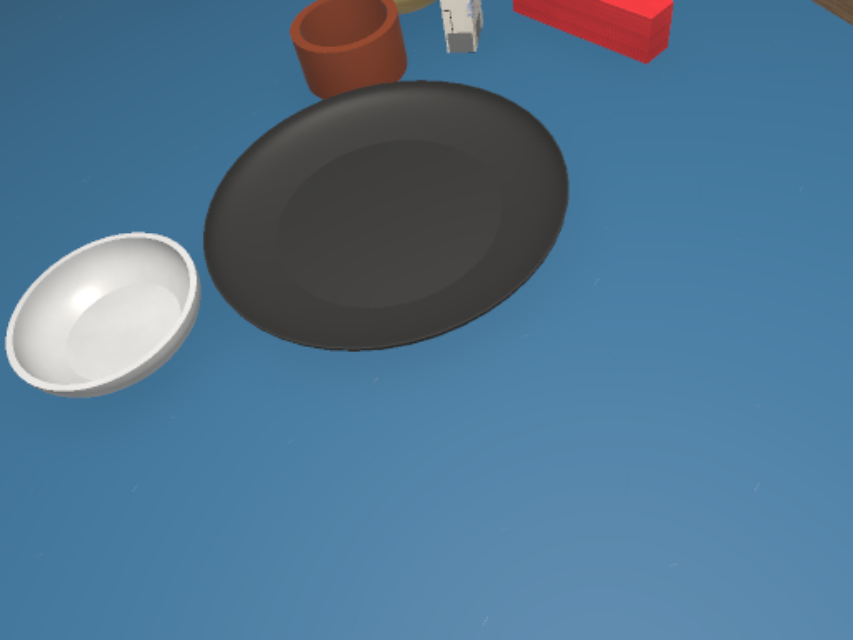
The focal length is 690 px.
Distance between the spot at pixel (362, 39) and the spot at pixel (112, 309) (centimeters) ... 33.5 cm
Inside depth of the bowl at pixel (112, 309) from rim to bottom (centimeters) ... 2.8 cm
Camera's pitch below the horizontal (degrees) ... 53°
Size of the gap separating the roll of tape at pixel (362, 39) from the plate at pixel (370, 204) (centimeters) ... 1.7 cm
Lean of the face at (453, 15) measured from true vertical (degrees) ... 0°
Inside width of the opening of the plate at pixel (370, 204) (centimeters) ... 25.7 cm
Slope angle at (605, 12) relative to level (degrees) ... 89°
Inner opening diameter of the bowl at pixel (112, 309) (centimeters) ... 11.8 cm
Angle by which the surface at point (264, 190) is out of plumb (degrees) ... 74°
